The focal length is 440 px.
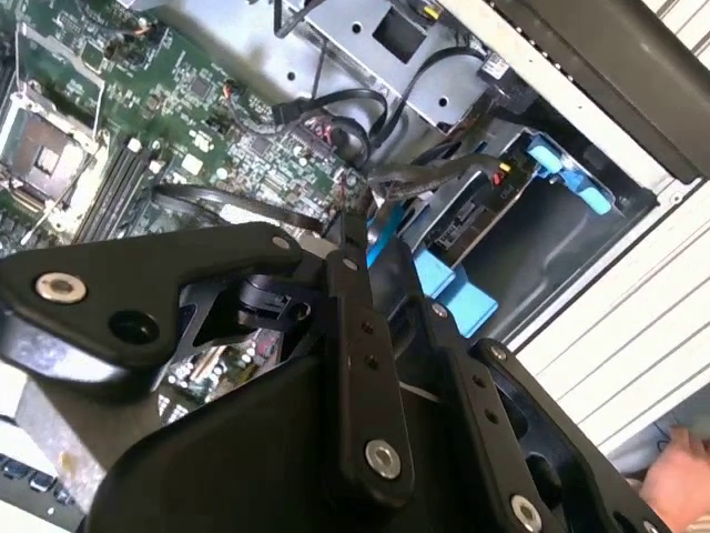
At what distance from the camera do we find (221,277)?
0.295 ft

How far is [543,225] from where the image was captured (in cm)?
27.2

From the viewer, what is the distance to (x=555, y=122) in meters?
0.199

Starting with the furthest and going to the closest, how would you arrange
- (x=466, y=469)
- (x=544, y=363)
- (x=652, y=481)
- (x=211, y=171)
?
(x=652, y=481) → (x=544, y=363) → (x=211, y=171) → (x=466, y=469)

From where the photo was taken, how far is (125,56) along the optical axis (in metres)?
0.311

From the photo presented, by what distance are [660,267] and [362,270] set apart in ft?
1.224

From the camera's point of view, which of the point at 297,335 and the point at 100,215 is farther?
the point at 100,215

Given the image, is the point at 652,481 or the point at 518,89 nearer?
the point at 518,89

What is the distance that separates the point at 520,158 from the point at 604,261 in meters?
0.062

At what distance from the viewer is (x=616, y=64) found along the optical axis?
0.554 ft

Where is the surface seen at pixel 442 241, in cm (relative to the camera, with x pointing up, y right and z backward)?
(1.2, 4.5, -22.2)

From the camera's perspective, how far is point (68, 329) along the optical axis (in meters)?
0.061

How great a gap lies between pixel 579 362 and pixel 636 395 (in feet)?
0.248

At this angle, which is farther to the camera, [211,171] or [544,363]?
[544,363]

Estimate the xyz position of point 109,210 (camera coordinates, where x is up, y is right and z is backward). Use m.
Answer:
(0.044, -0.197, -0.352)

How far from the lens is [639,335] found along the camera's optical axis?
1.334ft

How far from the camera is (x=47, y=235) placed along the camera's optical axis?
0.370 meters

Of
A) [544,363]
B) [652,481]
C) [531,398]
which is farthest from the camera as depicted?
[652,481]

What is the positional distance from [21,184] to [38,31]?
0.423 ft

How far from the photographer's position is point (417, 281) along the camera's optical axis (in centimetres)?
13.3

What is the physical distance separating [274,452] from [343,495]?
0.48 inches

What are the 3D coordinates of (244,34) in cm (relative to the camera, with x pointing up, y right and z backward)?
(16.7, -7.9, -31.7)
